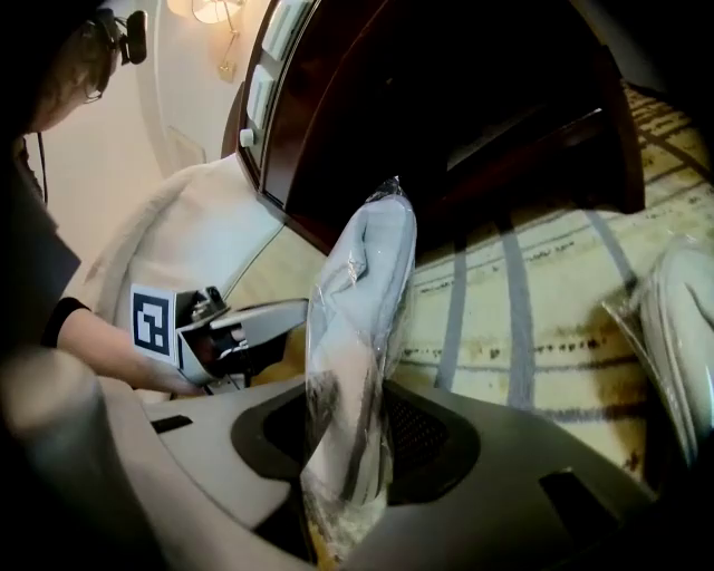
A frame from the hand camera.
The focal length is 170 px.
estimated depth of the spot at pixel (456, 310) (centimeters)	21.9
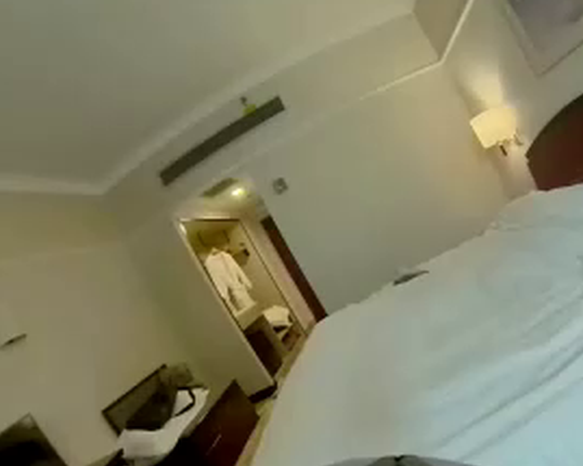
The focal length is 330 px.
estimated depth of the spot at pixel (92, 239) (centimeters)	353.4
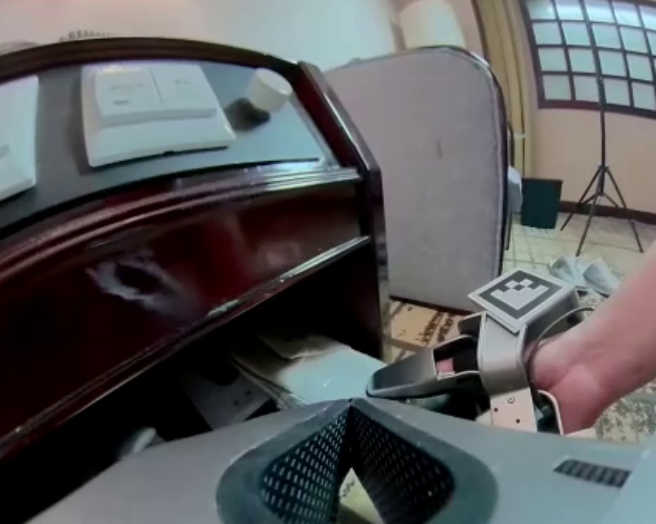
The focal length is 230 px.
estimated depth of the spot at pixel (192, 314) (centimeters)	12.1
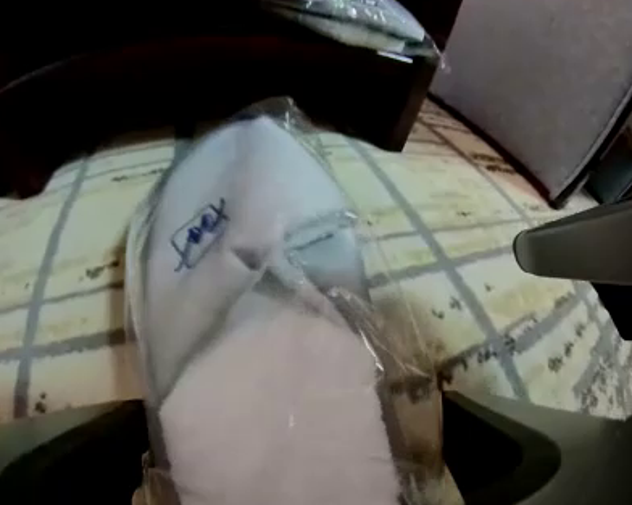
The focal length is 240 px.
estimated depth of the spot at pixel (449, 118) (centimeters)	54.4
